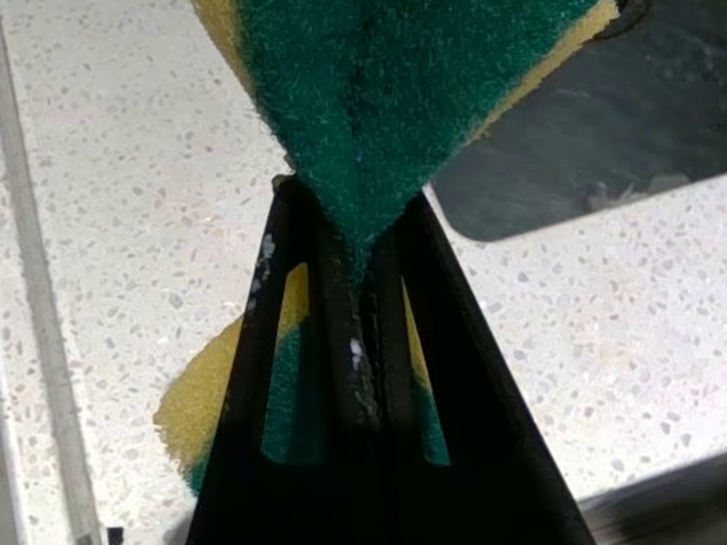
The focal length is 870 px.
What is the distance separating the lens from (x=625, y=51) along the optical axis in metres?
0.661

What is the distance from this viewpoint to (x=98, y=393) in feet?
0.963

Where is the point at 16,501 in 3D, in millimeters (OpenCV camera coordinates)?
(-105, 69, 257)

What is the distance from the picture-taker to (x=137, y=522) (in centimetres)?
27.8

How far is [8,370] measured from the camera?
0.896 feet

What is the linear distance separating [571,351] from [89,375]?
6.47 inches

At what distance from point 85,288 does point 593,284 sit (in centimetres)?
18.0

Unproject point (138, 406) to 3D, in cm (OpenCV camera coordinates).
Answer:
(-7.7, 4.5, 29.3)

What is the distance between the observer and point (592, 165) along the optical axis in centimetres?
61.6

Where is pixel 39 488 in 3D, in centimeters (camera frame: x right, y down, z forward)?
(-9.9, 6.5, 25.9)

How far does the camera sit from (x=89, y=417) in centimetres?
29.1

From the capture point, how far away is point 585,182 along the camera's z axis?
610mm

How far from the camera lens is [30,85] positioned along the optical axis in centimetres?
33.7

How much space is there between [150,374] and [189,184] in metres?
0.074

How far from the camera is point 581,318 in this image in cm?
31.0

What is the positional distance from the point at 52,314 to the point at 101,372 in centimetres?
2.8

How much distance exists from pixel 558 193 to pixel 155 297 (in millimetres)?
366

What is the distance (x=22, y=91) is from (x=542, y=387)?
0.227 meters
